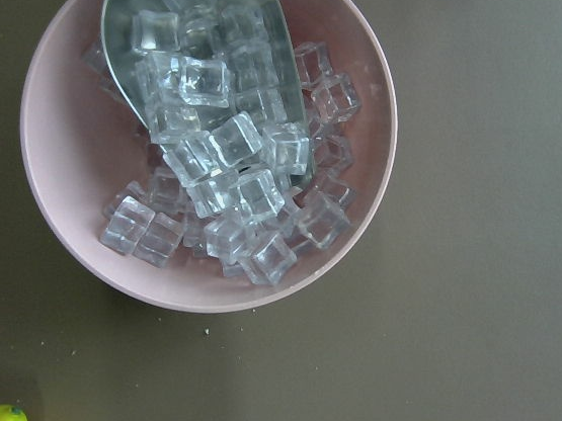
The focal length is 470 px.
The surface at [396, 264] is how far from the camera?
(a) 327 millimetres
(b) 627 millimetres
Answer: (a)
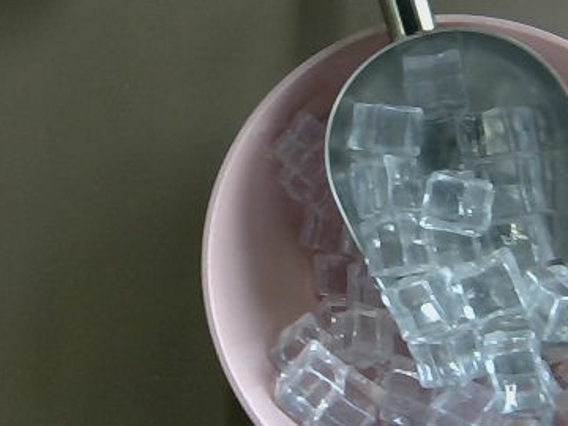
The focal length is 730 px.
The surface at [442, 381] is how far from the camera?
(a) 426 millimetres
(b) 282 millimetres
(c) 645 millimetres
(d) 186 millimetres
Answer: (b)
